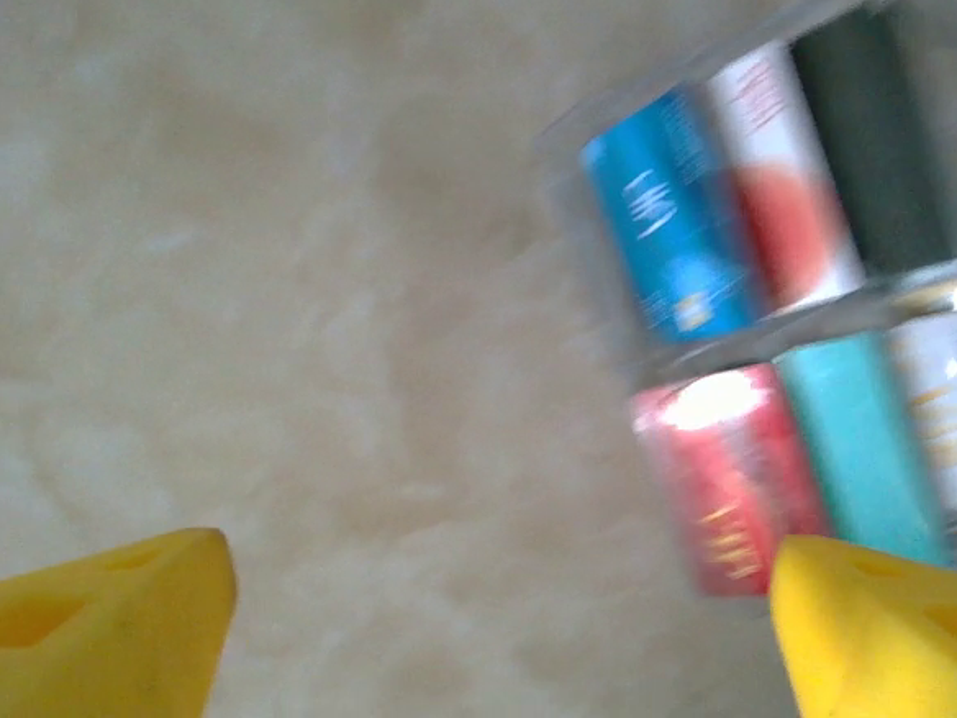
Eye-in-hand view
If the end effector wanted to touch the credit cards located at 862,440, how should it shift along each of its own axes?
11.9 cm right, 5.3 cm down and 10.6 cm forward
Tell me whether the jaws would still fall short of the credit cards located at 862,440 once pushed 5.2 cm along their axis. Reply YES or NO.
YES
